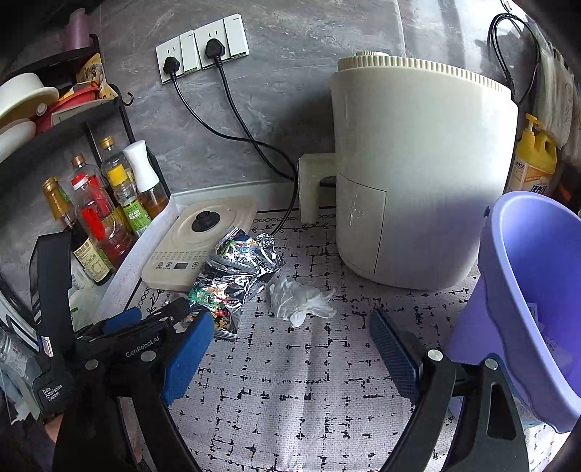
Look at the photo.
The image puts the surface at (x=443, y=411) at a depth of 4.0 cm.
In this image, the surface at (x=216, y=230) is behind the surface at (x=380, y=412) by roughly 20.6 cm.
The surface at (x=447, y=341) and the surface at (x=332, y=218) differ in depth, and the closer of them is the surface at (x=447, y=341).
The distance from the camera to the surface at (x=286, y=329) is 24.6 cm.
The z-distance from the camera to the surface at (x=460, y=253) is 19.1 cm.
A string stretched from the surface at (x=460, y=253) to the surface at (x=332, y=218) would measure 23.2 cm.
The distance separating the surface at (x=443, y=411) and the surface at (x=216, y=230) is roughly 37.4 cm.
